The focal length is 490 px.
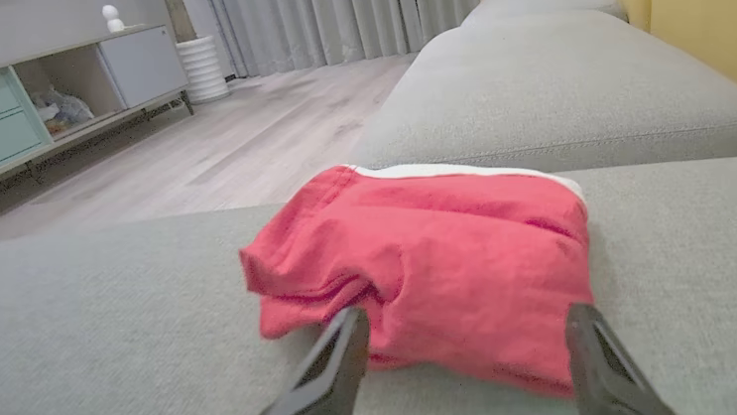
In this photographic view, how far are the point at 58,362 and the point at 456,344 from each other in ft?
0.80

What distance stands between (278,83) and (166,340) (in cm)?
344.5

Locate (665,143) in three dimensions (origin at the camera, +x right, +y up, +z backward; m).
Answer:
(0.351, 0.080, -0.547)

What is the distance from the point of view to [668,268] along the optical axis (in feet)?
0.76

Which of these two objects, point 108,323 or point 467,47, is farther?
point 467,47

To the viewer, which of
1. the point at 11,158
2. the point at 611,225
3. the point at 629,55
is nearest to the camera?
the point at 611,225

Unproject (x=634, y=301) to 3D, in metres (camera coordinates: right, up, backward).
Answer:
(0.127, -0.044, -0.215)

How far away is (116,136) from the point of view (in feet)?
10.07

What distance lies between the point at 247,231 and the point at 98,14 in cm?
320.7

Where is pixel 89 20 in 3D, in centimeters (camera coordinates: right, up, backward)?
(-146.8, 98.2, -306.0)

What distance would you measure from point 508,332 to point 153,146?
8.928 ft

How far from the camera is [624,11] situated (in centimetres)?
160.6

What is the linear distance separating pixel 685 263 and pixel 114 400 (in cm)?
29.9

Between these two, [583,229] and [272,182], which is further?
[272,182]

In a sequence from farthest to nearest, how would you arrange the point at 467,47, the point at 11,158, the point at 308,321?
the point at 11,158, the point at 467,47, the point at 308,321

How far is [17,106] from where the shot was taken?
7.316 feet

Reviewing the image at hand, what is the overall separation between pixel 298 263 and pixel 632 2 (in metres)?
1.67

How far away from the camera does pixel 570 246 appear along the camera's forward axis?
0.664ft

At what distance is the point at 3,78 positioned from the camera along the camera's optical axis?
219.9 centimetres

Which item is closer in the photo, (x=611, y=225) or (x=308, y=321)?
(x=308, y=321)

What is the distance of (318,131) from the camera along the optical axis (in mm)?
2246

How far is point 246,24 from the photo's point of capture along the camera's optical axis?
3.98 metres

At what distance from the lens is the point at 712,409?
0.15 m
